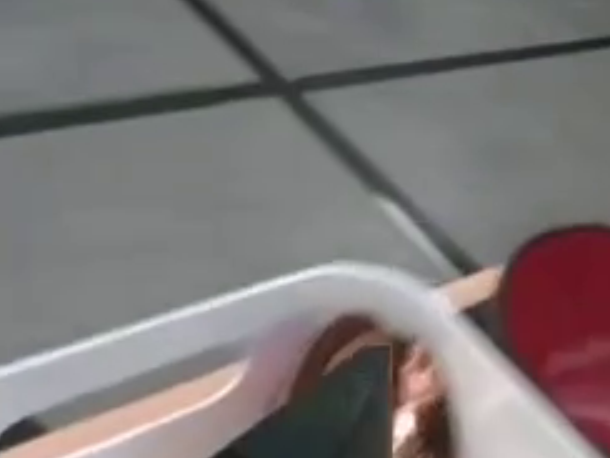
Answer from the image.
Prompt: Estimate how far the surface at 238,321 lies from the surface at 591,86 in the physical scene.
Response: ~257.0 centimetres

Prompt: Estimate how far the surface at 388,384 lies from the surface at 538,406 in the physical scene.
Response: ~9.2 centimetres

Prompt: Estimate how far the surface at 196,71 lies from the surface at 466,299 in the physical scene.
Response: ~189.4 centimetres

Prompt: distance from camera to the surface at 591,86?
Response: ~252.9 centimetres

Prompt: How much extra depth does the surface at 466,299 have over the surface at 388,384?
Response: ~21.8 centimetres

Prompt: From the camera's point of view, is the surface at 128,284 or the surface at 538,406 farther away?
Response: the surface at 128,284

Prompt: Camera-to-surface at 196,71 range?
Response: ~212.9 centimetres

